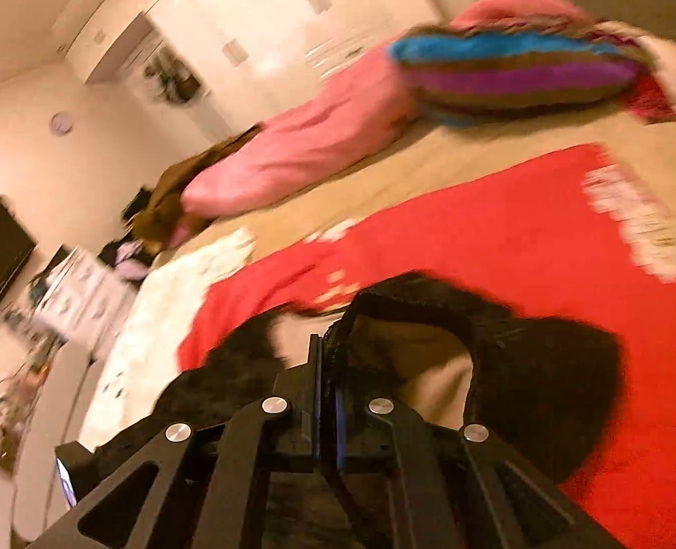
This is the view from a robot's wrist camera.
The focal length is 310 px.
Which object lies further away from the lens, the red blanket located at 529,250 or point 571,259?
My answer is the red blanket located at 529,250.
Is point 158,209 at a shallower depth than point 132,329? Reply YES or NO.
NO
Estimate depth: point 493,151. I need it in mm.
Maybe 495 mm.
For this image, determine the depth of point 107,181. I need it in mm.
1904 mm, roughly.
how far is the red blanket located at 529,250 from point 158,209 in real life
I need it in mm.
Best guess: 1143 mm.
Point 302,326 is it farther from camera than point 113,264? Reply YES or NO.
NO
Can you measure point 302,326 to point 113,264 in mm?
Roughly 1749 mm in a straight line.
